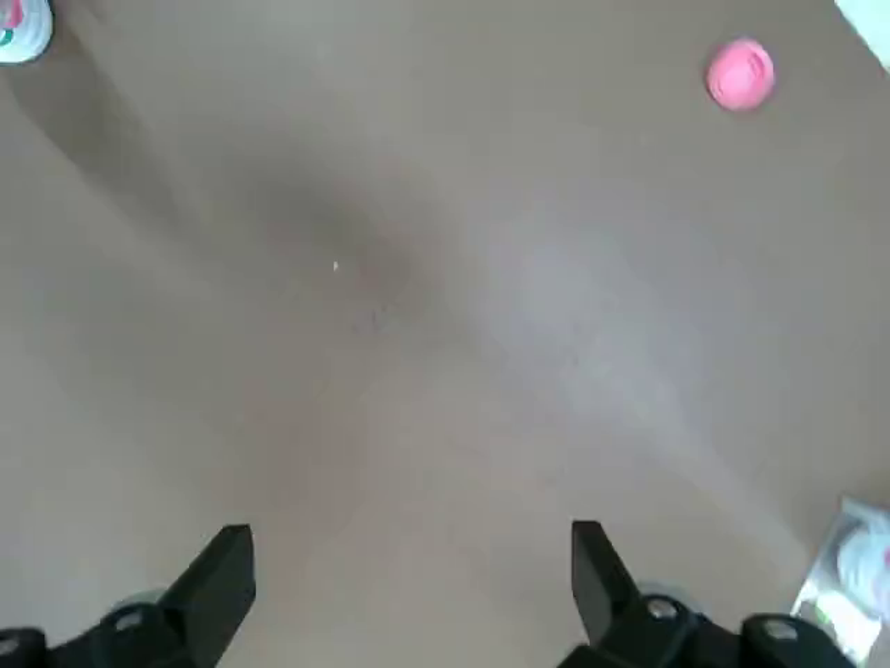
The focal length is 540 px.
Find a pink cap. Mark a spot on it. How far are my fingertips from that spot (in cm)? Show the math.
Where the fingertips would meet: pixel (417, 525), depth ≈ 15.6 cm
Pink cap: pixel (739, 73), depth ≈ 38.0 cm
Forward = object depth − fingertip depth = 38.0 − 15.6 = 22.4 cm
Right of the fingertips ≈ 21.6 cm
Down from the fingertips ≈ -24.2 cm
Total distance = √(forward² + right² + down²) = √(22.4² + 21.6² + (-24.2)²) = 39.4 cm
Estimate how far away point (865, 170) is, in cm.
39.3
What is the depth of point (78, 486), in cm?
45.2
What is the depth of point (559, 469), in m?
0.439
